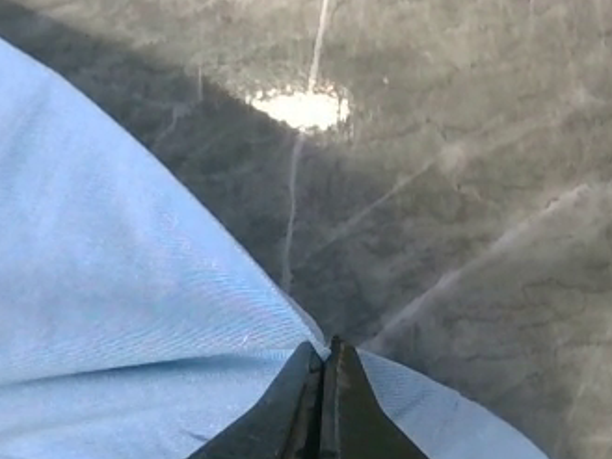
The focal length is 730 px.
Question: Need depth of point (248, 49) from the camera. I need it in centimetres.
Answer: 20.5 centimetres

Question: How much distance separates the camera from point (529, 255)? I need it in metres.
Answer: 0.195 metres

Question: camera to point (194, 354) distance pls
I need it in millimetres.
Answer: 211 millimetres

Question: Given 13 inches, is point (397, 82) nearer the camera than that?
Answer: yep

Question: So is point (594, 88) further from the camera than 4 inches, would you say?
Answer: yep

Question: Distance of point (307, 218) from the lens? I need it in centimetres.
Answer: 20.9 centimetres

